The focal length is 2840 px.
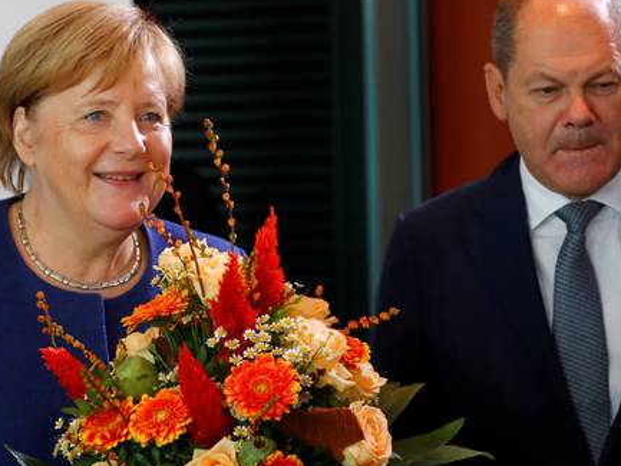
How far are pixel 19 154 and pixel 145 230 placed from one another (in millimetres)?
334

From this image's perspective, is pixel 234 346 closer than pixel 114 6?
Yes

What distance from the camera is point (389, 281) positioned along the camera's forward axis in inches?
197

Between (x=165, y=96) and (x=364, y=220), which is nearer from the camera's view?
(x=165, y=96)

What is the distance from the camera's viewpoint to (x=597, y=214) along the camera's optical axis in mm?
4797

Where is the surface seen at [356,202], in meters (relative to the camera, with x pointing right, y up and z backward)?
(0.13, 0.08, -7.96)

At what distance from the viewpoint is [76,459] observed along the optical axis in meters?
3.80

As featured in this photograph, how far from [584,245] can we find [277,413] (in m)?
1.45

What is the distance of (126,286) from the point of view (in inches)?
176

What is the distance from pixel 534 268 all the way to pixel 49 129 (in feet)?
3.16

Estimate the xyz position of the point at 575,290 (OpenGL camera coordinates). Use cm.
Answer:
(44, -9, -469)

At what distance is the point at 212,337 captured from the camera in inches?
141

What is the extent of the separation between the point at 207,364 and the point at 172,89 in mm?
895

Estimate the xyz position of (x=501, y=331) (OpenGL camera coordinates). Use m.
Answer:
(0.32, -0.17, -4.79)

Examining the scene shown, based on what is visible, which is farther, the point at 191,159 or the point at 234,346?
the point at 191,159

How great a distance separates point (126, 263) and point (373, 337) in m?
0.74

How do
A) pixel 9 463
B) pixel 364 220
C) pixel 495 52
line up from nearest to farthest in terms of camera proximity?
1. pixel 9 463
2. pixel 495 52
3. pixel 364 220

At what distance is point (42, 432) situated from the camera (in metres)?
4.23

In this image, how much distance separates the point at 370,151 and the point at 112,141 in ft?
12.0

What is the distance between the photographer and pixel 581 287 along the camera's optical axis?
15.4ft

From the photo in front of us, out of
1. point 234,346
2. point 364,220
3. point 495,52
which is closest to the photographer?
point 234,346

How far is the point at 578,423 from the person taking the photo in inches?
182

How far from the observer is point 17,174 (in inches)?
181
